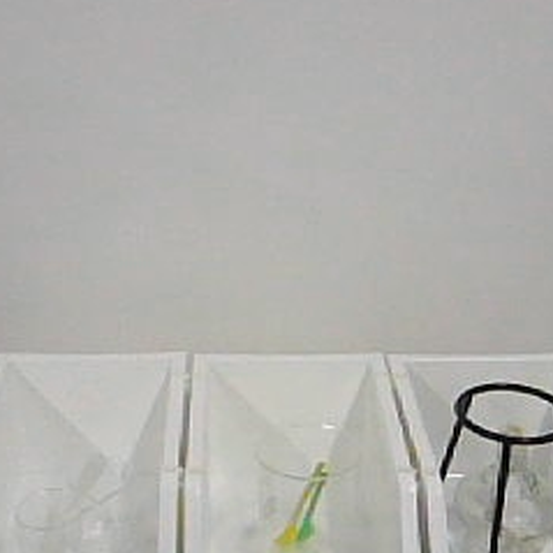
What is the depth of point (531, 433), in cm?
93.1
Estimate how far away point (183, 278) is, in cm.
95.8
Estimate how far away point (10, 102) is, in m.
0.89
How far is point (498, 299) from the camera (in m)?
0.97
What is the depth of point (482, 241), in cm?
94.4
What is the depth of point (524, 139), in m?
0.91
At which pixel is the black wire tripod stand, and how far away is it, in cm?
(489, 387), 91.4 cm
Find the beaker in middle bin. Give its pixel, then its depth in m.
(295, 480), 0.936 m
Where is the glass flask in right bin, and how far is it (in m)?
(531, 533), 0.858 m
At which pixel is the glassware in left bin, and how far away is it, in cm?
(56, 528), 87.5 cm
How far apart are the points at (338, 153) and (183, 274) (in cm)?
16.4
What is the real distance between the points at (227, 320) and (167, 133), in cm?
17.0
